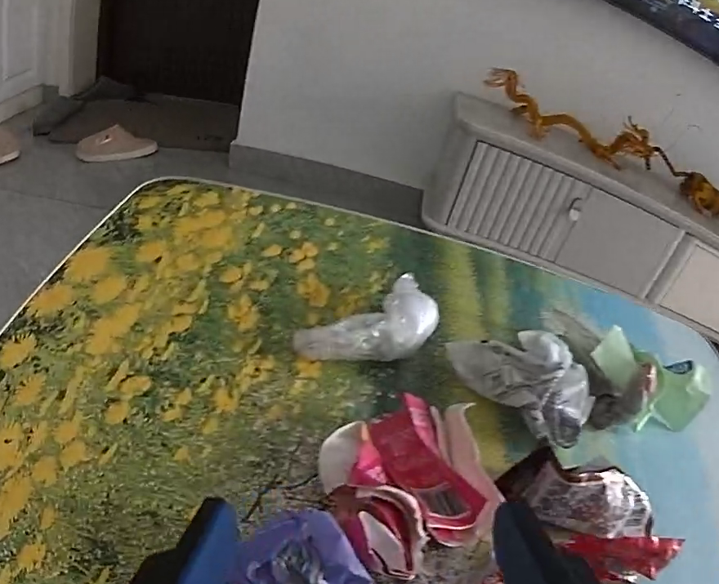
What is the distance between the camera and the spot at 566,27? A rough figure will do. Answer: ~1096 mm
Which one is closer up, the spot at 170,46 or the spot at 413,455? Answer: The spot at 413,455
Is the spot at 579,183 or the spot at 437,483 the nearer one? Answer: The spot at 437,483
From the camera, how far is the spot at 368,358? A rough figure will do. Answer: ~292 mm
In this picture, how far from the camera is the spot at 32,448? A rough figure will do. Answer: ~203 mm
